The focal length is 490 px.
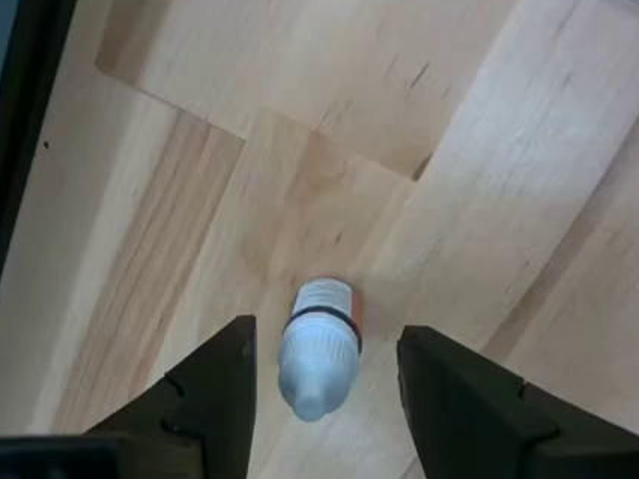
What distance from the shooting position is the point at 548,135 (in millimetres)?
115

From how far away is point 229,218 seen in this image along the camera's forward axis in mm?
125

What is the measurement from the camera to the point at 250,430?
3.56 inches

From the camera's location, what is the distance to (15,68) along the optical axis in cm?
10.8

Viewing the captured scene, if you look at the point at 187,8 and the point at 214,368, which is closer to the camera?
the point at 214,368

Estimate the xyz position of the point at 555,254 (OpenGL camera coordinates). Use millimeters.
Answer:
(57, -4, -121)

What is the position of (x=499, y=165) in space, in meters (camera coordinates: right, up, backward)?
(0.042, 0.017, -0.117)

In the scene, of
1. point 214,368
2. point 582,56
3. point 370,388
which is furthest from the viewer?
point 370,388

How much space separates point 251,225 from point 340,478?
7.9cm

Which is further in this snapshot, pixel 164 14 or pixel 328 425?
pixel 328 425

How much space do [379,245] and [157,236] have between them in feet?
0.192

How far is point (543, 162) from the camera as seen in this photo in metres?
0.117

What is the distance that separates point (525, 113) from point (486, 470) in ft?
0.261

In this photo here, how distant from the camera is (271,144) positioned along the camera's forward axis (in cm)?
12.0

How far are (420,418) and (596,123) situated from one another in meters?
0.077

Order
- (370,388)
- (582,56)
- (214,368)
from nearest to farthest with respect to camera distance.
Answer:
(214,368) < (582,56) < (370,388)

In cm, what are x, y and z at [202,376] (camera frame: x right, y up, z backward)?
(-1.8, -2.1, -7.3)

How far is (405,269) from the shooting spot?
12.5cm

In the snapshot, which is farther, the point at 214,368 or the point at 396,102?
the point at 396,102

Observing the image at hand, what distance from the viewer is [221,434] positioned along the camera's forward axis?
0.211 feet

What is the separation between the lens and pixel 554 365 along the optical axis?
128 millimetres

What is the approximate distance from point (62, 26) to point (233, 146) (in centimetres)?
5.1
